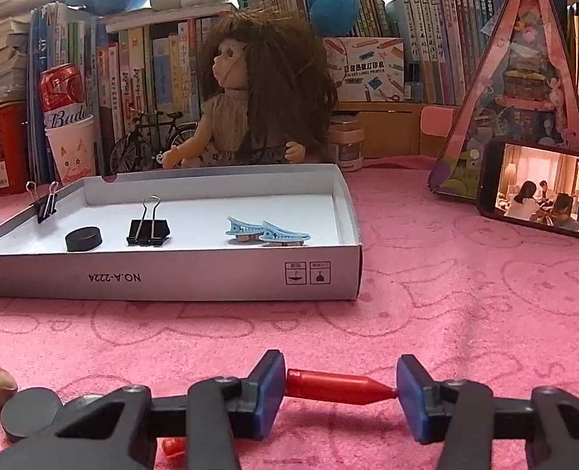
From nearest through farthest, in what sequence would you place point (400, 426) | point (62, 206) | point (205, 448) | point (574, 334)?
point (205, 448), point (400, 426), point (574, 334), point (62, 206)

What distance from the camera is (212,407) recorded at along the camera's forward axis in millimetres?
83

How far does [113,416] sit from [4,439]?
12.4cm

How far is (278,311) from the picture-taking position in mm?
245

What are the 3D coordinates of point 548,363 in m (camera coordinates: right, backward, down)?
(0.131, -0.178, 0.065)

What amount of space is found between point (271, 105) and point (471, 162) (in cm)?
23.8

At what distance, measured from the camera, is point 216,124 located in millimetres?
539

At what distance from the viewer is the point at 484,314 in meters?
0.227

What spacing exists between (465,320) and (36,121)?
2.260ft

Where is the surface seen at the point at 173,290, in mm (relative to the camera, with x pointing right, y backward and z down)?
(-72, -253, 34)

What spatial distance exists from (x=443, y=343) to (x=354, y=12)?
1.728ft

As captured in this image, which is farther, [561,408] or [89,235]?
[89,235]

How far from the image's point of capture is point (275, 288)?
250 millimetres

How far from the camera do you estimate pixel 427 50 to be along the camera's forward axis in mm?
566

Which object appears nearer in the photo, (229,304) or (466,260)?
(229,304)

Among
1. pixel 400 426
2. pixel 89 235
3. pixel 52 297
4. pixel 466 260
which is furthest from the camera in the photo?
pixel 89 235

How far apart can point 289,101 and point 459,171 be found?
0.210m

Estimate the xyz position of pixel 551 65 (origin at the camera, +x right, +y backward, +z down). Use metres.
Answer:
(0.255, -0.339, -0.177)

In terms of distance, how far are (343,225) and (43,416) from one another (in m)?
0.251

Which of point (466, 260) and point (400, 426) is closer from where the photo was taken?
point (400, 426)

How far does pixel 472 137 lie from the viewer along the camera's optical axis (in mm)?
405

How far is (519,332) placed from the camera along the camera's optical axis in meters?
0.208

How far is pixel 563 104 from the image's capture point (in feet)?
1.156
